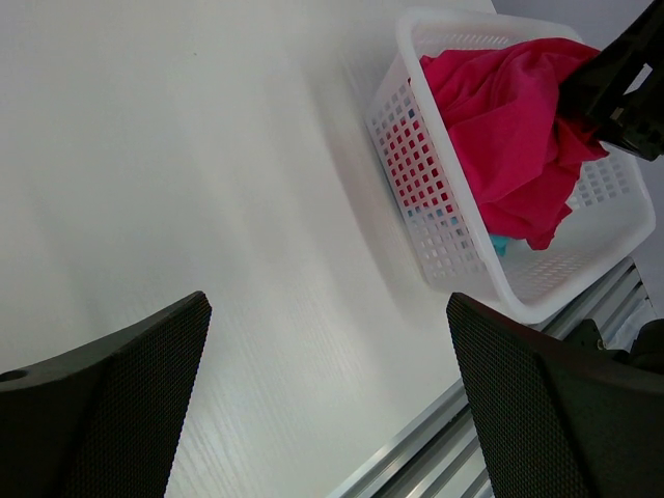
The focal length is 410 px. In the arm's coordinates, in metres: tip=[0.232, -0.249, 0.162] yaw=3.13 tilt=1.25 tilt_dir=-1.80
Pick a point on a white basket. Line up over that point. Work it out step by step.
White basket: at (531, 284)
Spot straight below the gripper: (207, 340)
Offset right in the picture ≈ 0.258 m
Offset up in the picture ≈ 0.058 m
Picture right, in the arm's axes = (cos(yaw), sin(yaw)) = (cos(3.13), sin(3.13)) = (-1.000, 0.012)
Picture up, in the arm's axes = (-sin(yaw), cos(yaw)) = (-0.012, -1.000)
Move = offset right × picture right + offset up × picture up = 0.258 × (-1.000, 0.012) + 0.058 × (-0.012, -1.000) = (-0.259, -0.055) m
New position = tip + move = (0.232, -0.249) + (-0.259, -0.055) = (-0.027, -0.304) m
Distance to move = √((-0.259)² + (-0.055)²) = 0.265 m
Lined up before moving (within 0.02 m)? 0.265 ≥ 0.02, so no
